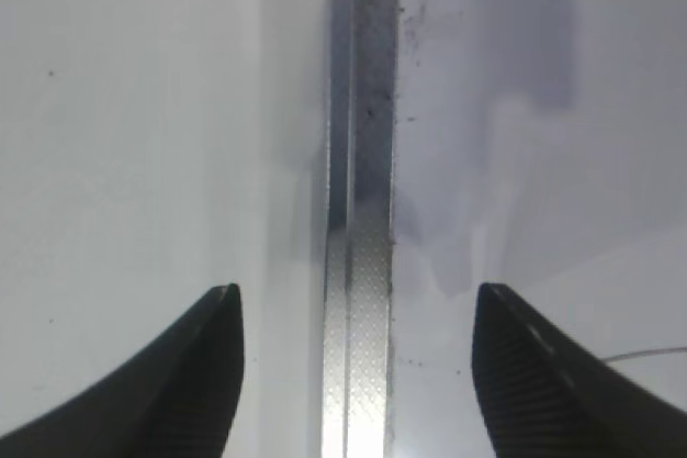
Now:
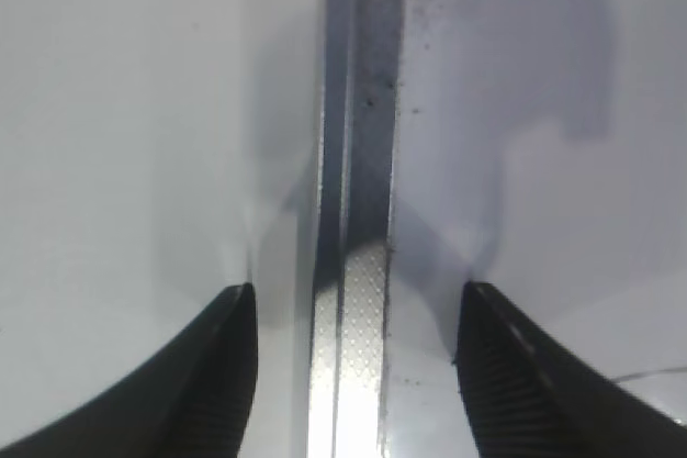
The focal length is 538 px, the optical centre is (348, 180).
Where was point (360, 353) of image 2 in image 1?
[367, 335]
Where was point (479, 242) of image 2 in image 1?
[470, 233]
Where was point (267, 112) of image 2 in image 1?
[282, 123]
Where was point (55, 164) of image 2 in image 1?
[104, 171]
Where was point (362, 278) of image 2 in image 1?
[368, 268]
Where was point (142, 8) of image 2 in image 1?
[176, 38]
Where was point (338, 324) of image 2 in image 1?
[347, 309]
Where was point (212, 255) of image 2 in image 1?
[236, 248]
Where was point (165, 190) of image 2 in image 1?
[196, 192]
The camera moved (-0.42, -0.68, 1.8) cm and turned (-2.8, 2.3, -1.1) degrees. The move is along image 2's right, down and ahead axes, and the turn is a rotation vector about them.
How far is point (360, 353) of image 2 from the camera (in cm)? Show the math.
Match in image 1: (367, 335)
Lens distortion: small
Without the rotation = (367, 335) rotated by (2.8, -2.3, 1.1) degrees = (343, 307)
Shift in y = 307 - 353 = -46 px
Pixels from centre = 307 - 180 = 127 px
Depth = (focal length * move down - pixels from centre * move ahead) / shift = (538 * (-0.68) - 127 * 1.8) / (-46) = (-365.84 - 228.6) / (-46) = -594.44 / (-46) = 12.9 cm
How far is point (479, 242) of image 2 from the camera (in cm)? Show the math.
Match in image 1: (470, 233)
Lens distortion: small
Without the rotation = (470, 233) rotated by (2.8, -2.3, 1.1) degrees = (446, 208)
Shift in y = 208 - 242 = -34 px
Pixels from centre = 208 - 180 = 28 px
Depth = (focal length * move down - pixels from centre * move ahead) / shift = (538 * (-0.68) - 28 * 1.8) / (-34) = (-365.84 - 50.4) / (-34) = -416.24 / (-34) = 12.2 cm
